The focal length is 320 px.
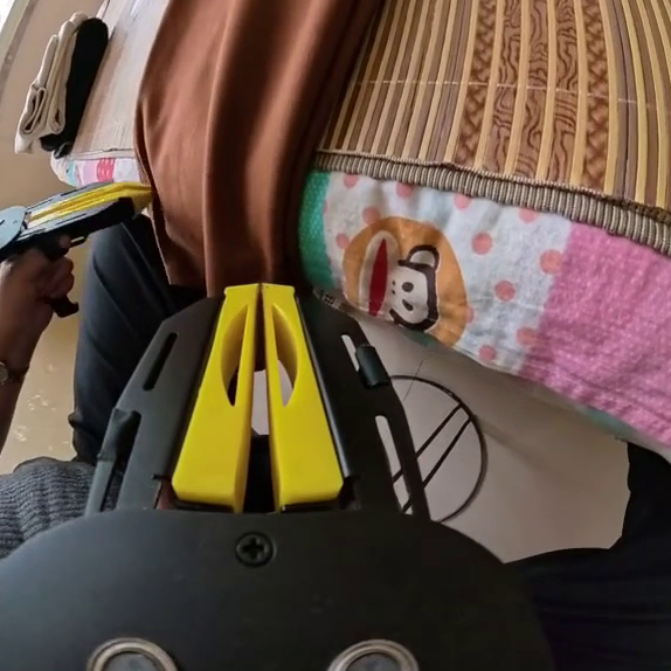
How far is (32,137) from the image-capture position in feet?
1.320

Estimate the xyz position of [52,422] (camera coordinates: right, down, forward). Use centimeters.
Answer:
(-77.4, 28.0, 66.7)

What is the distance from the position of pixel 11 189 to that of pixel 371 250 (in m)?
1.609

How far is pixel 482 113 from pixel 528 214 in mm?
47

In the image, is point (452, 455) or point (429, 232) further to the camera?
point (452, 455)

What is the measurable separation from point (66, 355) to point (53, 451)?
0.449m

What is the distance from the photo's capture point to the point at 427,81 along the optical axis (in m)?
0.123

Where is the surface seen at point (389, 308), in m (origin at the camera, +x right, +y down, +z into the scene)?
(0.029, -0.014, 0.170)

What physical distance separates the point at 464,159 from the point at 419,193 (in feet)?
0.083

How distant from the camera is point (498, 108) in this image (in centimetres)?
10.9

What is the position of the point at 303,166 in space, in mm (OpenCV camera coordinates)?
(-14, -91, 160)

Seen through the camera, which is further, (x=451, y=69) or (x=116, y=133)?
(x=116, y=133)

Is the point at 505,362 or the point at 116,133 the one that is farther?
the point at 116,133

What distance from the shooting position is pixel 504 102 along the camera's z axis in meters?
0.107

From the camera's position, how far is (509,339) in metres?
0.133

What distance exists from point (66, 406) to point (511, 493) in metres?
1.201

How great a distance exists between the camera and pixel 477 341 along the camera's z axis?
146 mm

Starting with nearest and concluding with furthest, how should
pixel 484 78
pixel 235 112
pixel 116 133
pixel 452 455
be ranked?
1. pixel 484 78
2. pixel 235 112
3. pixel 116 133
4. pixel 452 455

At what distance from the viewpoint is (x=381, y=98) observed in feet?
0.447

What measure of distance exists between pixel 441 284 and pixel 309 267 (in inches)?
3.00

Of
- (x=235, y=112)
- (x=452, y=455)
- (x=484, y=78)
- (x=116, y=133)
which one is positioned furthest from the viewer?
(x=452, y=455)

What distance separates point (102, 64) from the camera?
41.8cm

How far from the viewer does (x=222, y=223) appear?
178 millimetres
